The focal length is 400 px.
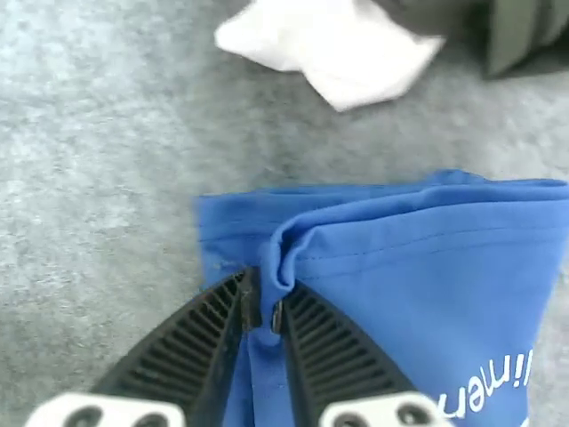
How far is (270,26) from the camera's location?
5.80 inches

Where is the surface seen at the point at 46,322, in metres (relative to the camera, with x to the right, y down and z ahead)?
(-0.107, 0.047, 0.174)

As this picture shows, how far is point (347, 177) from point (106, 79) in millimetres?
107

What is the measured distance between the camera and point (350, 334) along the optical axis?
10.1 centimetres

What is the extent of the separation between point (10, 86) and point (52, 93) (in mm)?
16

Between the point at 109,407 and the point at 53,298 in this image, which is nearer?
the point at 109,407

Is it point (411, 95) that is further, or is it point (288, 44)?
point (411, 95)

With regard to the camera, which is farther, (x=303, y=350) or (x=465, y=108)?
(x=465, y=108)

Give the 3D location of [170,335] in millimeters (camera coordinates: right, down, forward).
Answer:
(-30, 29, 97)

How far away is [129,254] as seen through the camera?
0.570 ft

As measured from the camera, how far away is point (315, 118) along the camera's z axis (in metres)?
0.174

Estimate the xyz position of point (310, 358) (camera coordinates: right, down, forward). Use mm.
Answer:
(4, 34, 93)

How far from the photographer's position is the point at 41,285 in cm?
17.1

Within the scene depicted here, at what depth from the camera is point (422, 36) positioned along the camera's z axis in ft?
0.464

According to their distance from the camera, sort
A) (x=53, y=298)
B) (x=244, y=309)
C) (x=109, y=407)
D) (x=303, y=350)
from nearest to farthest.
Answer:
(x=109, y=407) < (x=303, y=350) < (x=244, y=309) < (x=53, y=298)

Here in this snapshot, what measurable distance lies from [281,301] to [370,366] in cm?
3.8

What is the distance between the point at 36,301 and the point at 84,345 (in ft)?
0.093

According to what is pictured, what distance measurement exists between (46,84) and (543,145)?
0.218 metres

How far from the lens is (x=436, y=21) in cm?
13.5

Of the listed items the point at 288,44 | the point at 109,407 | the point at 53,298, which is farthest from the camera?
the point at 53,298

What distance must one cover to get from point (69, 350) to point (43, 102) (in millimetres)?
106

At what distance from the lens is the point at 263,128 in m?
0.172

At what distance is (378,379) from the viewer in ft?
0.281
